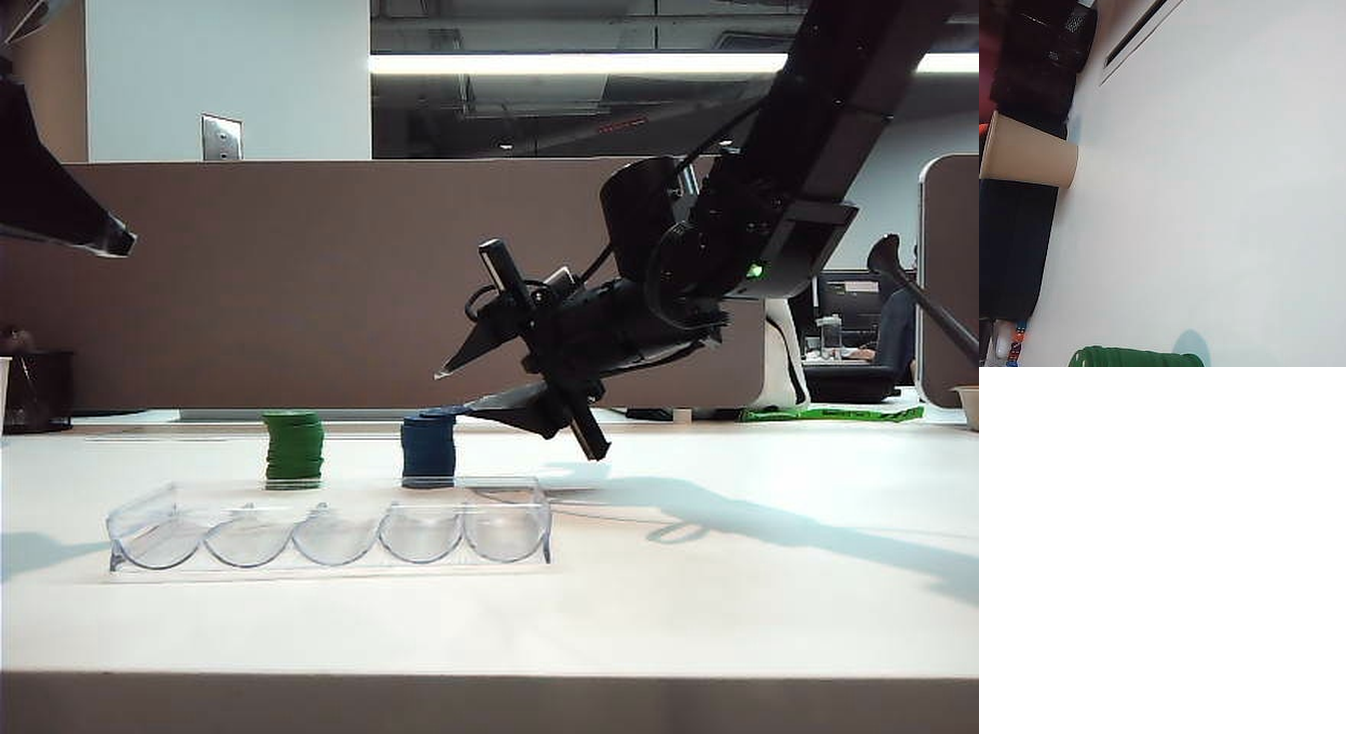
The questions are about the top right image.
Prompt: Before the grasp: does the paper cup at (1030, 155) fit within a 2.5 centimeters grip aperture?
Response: no

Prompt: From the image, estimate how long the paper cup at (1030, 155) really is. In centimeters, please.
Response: Maybe 9.4 centimeters.

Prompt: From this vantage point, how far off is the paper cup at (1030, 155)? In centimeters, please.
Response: Roughly 52.5 centimeters from the viewpoint.

